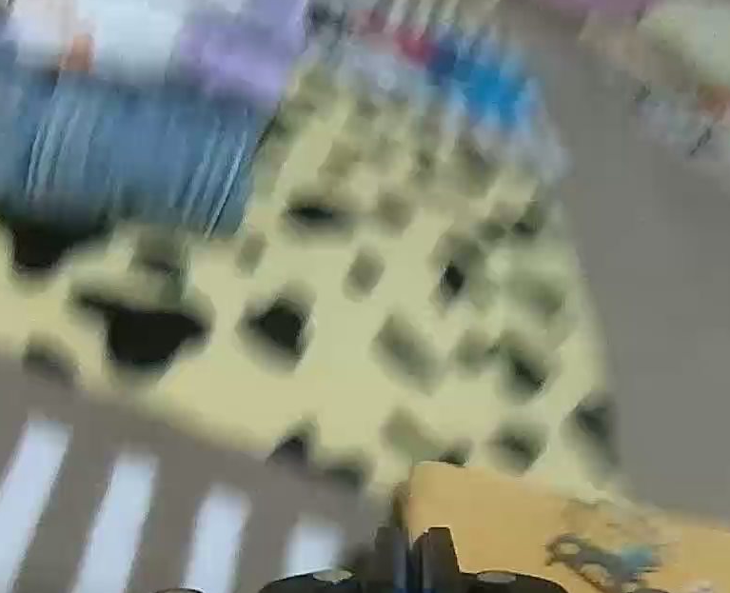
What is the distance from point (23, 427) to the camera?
0.526ft

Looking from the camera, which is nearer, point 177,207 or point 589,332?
point 177,207

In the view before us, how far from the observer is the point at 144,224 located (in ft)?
0.753

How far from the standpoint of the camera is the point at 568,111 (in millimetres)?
567

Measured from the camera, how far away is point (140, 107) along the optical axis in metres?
0.227

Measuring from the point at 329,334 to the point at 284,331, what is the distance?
0.63 inches

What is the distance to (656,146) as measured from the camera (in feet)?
2.033

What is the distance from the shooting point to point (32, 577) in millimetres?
133

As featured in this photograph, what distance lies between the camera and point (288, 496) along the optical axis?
0.177m

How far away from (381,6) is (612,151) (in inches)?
9.14

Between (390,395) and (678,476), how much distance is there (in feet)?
0.413

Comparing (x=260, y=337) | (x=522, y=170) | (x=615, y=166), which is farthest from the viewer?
(x=615, y=166)

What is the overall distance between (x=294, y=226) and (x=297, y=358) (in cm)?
7.0

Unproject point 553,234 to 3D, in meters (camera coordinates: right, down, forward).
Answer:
(0.098, -0.034, 0.362)

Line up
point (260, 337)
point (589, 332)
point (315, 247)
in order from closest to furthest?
point (260, 337), point (315, 247), point (589, 332)

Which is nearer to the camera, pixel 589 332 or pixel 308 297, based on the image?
pixel 308 297

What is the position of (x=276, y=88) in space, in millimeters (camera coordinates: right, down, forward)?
(-35, -81, 266)

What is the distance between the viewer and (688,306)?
377 millimetres

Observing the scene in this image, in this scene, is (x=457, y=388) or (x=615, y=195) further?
(x=615, y=195)

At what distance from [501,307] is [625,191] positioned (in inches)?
9.52

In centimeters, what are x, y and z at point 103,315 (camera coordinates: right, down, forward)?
(-7.7, 0.4, 19.9)

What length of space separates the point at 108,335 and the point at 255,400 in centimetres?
4.6

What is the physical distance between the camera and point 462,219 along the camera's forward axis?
0.330 m
